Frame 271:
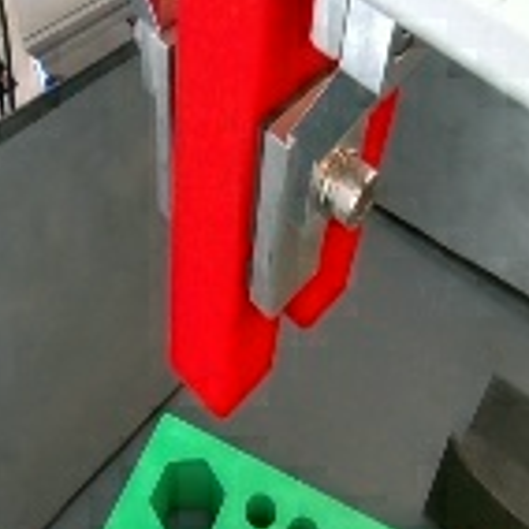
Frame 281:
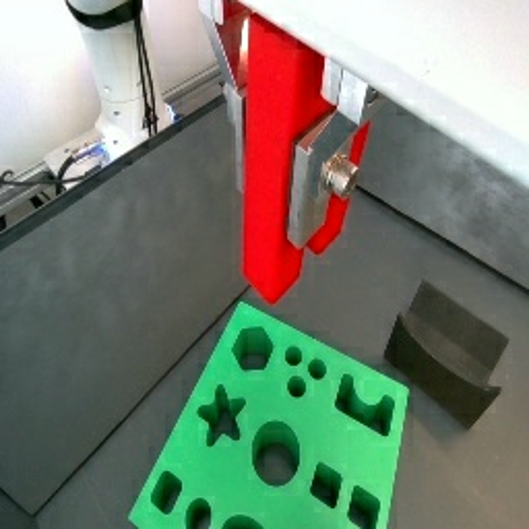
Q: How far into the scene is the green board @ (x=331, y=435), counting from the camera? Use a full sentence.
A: The camera is separated from the green board @ (x=331, y=435) by 0.356 metres.
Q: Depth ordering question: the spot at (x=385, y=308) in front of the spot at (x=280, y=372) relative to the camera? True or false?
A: false
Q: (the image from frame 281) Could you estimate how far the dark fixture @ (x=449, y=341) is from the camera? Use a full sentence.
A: The range from the camera to the dark fixture @ (x=449, y=341) is 0.459 metres.
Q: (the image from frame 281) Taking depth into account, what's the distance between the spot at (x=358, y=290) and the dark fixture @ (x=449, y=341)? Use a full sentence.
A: The dark fixture @ (x=449, y=341) lies at a distance from the spot at (x=358, y=290) of about 0.139 metres.
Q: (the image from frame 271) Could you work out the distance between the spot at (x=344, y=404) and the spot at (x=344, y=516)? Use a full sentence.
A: The 3D distance between the spot at (x=344, y=404) and the spot at (x=344, y=516) comes to 0.128 metres.
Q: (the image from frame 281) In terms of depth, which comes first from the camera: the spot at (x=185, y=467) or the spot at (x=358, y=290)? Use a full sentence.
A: Of the two, the spot at (x=185, y=467) and the spot at (x=358, y=290), the one nearest the camera is the spot at (x=185, y=467).
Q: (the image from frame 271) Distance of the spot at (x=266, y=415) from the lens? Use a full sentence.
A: The spot at (x=266, y=415) lies at roughly 0.510 metres from the camera.
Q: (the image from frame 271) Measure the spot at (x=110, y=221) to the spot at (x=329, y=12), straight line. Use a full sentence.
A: The straight-line distance between the spot at (x=110, y=221) and the spot at (x=329, y=12) is 0.418 metres.
